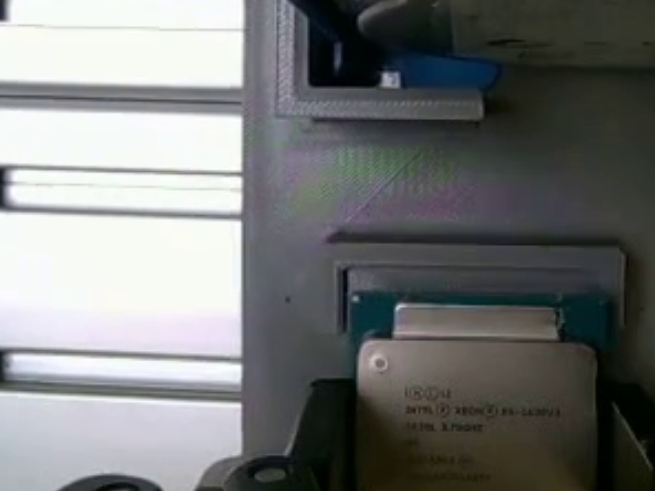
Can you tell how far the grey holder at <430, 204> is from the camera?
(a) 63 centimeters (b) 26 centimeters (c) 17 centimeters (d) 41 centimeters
c
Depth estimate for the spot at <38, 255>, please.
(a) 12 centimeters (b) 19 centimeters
b
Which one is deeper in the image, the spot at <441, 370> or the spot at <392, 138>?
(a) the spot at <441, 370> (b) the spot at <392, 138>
b
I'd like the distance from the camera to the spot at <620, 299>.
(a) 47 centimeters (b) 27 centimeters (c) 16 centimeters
c
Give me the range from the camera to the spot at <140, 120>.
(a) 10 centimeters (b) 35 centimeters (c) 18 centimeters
c
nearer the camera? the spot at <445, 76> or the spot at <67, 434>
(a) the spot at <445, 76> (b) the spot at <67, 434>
a
